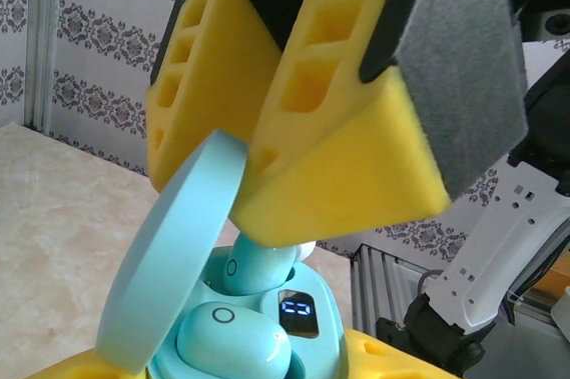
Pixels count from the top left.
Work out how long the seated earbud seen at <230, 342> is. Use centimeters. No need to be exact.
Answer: 2
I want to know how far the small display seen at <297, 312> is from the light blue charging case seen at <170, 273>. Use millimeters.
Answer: 40
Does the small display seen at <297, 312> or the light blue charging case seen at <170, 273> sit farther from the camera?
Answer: small display
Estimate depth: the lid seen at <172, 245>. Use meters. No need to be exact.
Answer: 0.06
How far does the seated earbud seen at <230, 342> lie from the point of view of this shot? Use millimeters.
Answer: 76
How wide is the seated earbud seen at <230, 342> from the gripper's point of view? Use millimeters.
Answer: 15
